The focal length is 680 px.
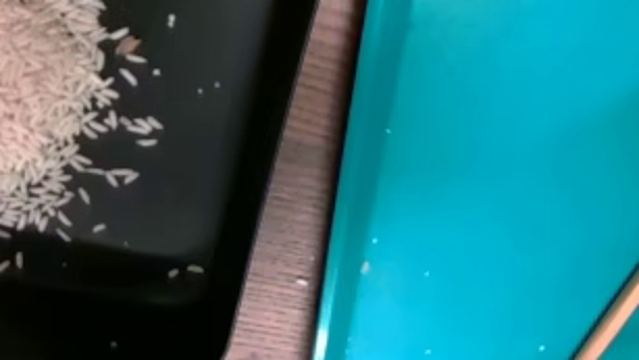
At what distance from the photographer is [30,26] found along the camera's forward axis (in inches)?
8.23

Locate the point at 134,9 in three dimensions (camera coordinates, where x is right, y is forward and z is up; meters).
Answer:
(-0.059, 0.216, 0.054)

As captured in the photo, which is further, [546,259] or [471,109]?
[546,259]

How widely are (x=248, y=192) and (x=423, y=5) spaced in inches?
3.35

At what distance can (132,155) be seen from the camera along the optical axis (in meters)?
0.23

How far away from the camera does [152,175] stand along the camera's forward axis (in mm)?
237

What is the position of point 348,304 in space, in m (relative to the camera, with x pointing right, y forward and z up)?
(0.011, 0.257, -0.047)

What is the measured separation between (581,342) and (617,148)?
8.5 cm

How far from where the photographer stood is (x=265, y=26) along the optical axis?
0.22 m

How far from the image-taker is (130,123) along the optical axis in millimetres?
229

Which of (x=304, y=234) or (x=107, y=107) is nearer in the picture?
(x=107, y=107)

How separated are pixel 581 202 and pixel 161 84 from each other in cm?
15.9

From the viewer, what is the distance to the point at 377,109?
22.9 cm

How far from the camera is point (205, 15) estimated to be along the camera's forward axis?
0.22 m

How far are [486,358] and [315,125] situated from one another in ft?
0.40

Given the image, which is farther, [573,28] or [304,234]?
[304,234]

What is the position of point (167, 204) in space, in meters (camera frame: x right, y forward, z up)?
(-0.054, 0.241, -0.009)

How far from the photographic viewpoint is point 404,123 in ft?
0.78

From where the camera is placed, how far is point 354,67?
0.756ft

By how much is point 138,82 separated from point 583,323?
0.646 ft

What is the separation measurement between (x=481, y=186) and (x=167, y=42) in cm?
12.2
